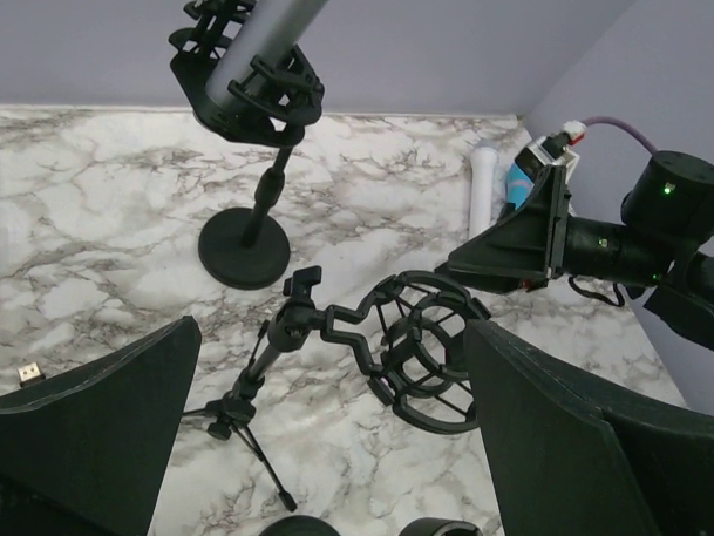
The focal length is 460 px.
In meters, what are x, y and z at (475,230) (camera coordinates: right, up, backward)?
(0.188, 0.060, -0.734)

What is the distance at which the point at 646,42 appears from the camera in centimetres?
77.1

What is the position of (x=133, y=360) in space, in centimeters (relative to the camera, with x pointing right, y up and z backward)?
(-5.2, -2.1, -10.5)

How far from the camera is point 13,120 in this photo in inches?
20.63

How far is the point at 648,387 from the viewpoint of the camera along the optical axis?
0.740 m

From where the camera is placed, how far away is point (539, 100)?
0.951 metres

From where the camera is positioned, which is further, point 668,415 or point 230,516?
point 230,516

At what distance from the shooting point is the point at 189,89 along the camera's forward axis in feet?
0.962

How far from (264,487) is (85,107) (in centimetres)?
50.2

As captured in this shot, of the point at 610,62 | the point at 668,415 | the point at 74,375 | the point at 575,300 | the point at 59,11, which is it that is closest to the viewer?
the point at 668,415

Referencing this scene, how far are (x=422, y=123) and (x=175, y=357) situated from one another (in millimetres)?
768

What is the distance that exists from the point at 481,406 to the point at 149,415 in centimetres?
8.9

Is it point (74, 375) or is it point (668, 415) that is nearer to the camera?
point (668, 415)

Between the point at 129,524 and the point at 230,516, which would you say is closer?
the point at 129,524

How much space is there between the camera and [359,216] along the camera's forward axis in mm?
663

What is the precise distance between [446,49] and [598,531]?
76.0 centimetres

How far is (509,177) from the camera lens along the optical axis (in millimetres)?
816

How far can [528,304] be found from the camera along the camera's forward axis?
0.716m

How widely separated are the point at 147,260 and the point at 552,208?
421 millimetres

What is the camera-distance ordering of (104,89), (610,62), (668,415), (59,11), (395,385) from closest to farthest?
1. (668,415)
2. (395,385)
3. (59,11)
4. (104,89)
5. (610,62)

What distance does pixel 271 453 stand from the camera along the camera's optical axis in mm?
468

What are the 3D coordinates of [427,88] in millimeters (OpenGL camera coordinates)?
(120, 307, -789)

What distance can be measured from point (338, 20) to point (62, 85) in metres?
0.349
